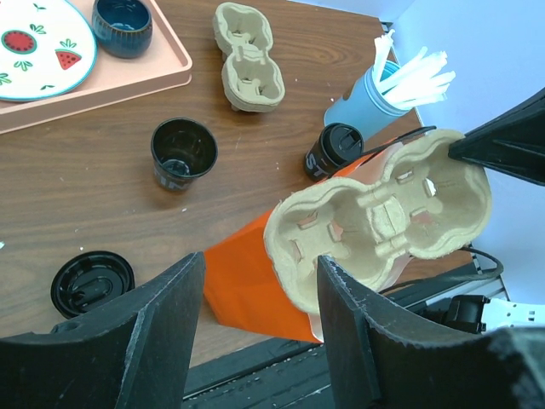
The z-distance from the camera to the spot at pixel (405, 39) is 94.6 cm.
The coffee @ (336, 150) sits 55.6 cm from the camera.
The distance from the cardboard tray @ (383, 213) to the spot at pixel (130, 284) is 32.1 cm.
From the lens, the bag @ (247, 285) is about 35.1 cm away.
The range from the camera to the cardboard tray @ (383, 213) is 28.5 cm.
